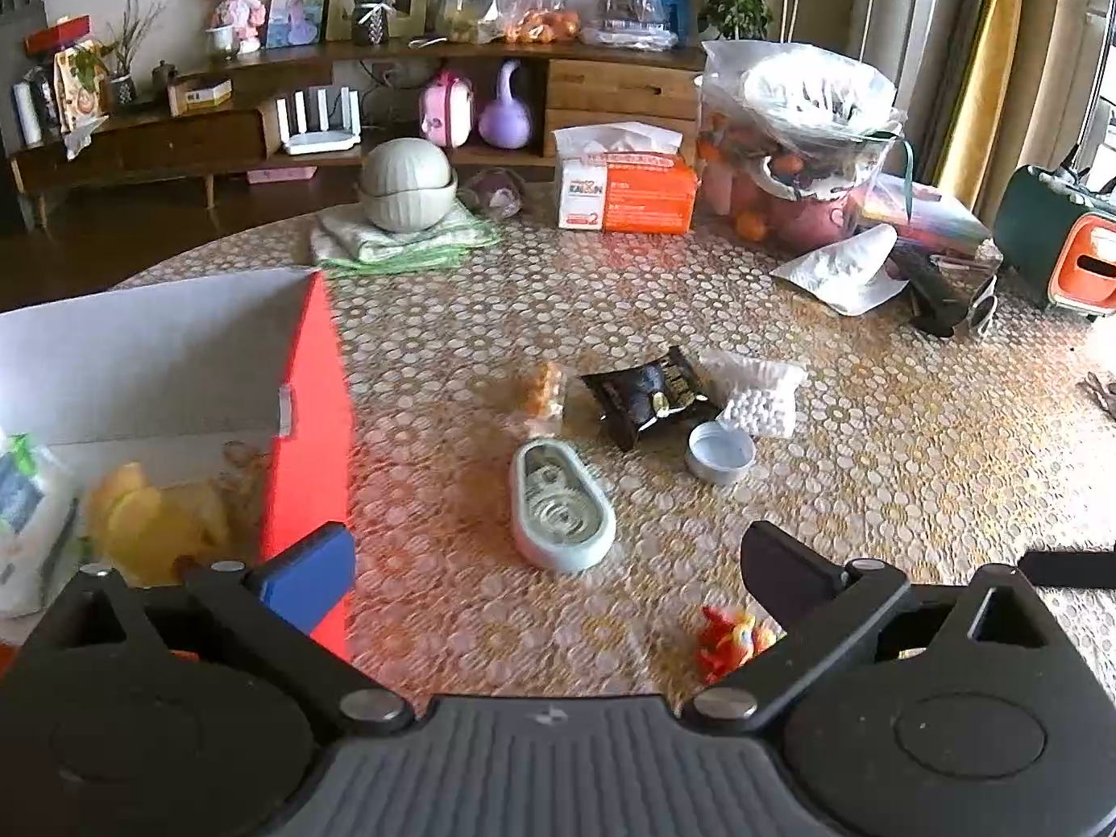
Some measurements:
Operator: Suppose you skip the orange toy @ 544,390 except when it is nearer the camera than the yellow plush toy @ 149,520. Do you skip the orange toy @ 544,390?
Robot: Yes
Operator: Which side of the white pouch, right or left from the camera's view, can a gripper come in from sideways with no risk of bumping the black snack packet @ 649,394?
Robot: Right
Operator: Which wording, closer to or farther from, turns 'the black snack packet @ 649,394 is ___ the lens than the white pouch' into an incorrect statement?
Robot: Farther from
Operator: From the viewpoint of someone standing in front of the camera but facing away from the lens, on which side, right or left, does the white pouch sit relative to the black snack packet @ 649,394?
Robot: Right
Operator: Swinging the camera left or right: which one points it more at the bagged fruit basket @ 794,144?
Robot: Right
